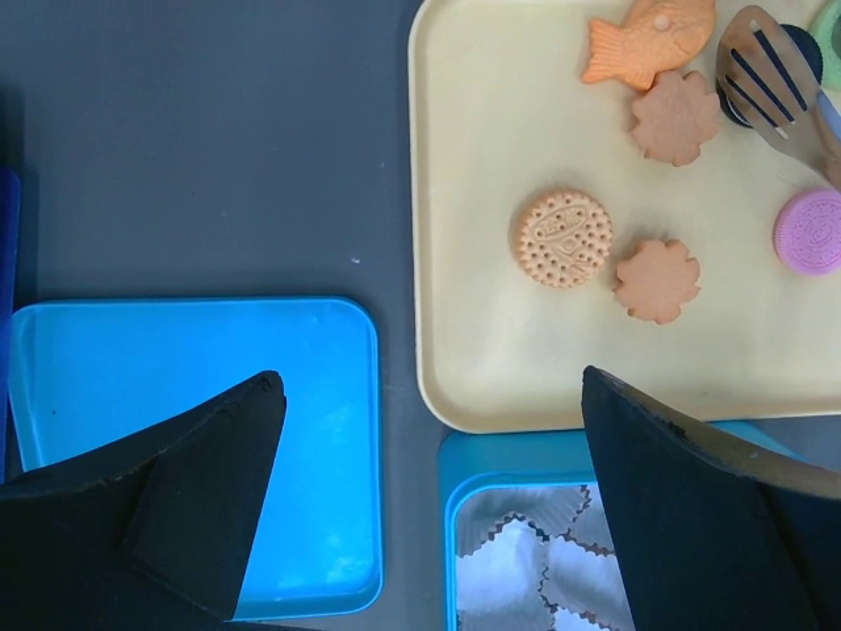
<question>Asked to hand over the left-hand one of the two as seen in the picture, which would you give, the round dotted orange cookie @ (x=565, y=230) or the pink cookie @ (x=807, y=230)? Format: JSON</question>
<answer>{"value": "the round dotted orange cookie"}</answer>
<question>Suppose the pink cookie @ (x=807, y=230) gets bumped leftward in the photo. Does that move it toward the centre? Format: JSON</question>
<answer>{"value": "yes"}</answer>
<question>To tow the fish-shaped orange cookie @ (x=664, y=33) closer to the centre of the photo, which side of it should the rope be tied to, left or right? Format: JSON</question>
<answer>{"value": "left"}</answer>
